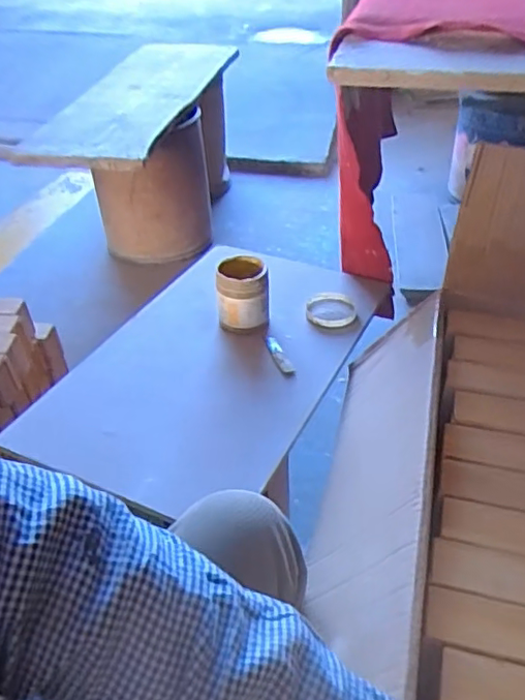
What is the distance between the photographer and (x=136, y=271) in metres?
1.936

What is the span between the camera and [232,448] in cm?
82.3

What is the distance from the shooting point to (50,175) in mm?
2444

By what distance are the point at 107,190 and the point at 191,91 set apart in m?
0.417

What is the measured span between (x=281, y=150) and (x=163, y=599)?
2.375 m

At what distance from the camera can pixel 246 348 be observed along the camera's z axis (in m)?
0.986

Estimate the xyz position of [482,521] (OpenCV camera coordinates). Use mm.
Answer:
(212, 166, 592)

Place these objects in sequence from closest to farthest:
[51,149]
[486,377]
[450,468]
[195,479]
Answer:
[450,468] < [486,377] < [195,479] < [51,149]

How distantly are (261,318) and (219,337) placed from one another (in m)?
0.079

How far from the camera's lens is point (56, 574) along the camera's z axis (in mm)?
295

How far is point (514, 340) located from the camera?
0.788m

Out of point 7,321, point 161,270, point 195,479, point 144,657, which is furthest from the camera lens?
point 161,270

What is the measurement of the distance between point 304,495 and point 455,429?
0.605 m

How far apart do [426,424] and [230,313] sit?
1.389ft

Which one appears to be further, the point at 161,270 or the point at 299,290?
the point at 161,270

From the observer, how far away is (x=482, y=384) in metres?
0.724

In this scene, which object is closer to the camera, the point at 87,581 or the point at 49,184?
the point at 87,581

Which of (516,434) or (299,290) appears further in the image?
(299,290)

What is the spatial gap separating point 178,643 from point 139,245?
1700 millimetres

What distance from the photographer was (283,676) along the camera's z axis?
1.021 feet

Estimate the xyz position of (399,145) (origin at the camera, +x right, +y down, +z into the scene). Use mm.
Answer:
(507, -757, 2294)

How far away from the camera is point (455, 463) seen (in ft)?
2.117

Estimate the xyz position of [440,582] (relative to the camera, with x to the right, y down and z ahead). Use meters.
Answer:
(0.157, 0.205, 0.540)
